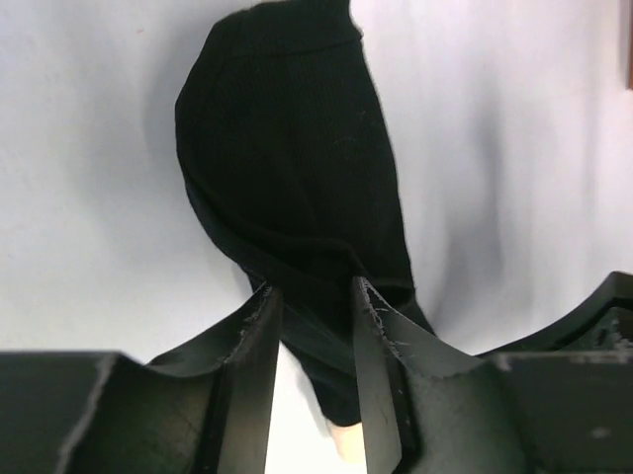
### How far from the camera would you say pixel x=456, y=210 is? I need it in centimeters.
~20.8 cm.

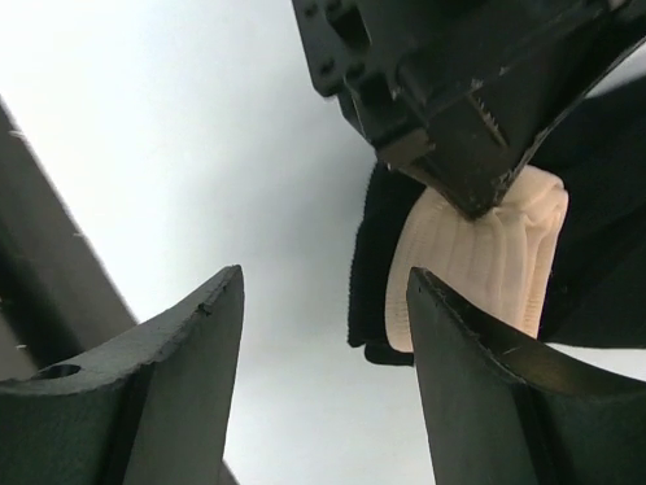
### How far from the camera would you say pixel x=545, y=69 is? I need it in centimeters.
~11.3 cm.

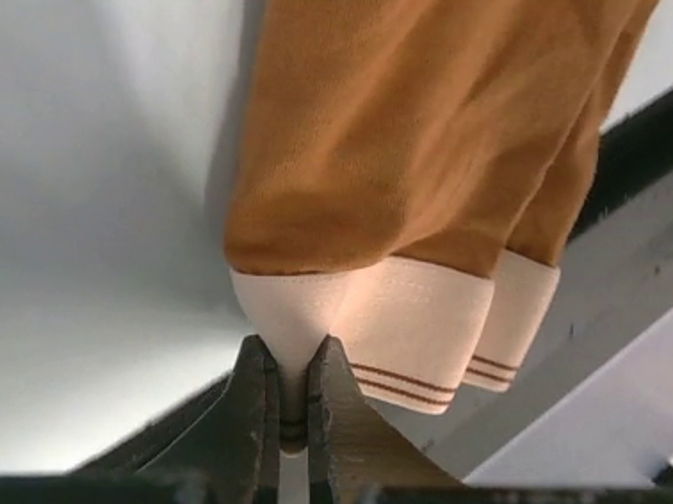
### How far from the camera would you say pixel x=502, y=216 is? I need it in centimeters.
~15.8 cm.

